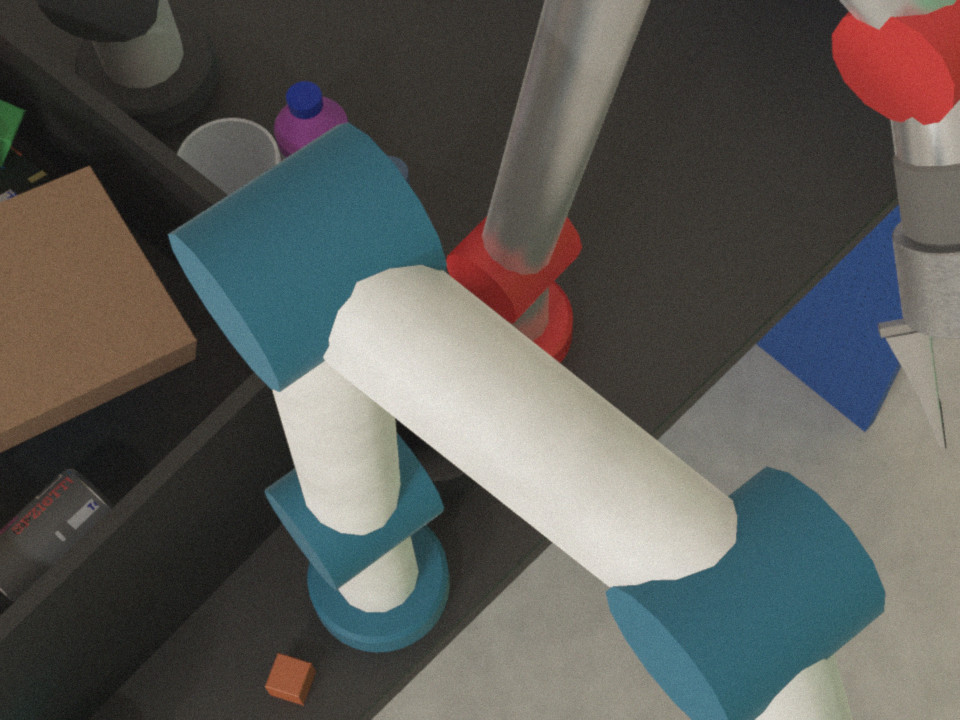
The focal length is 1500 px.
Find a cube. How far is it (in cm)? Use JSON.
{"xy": [290, 679], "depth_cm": 116.6}
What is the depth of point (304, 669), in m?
1.169
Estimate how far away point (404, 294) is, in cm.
65.2
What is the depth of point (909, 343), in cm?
87.4
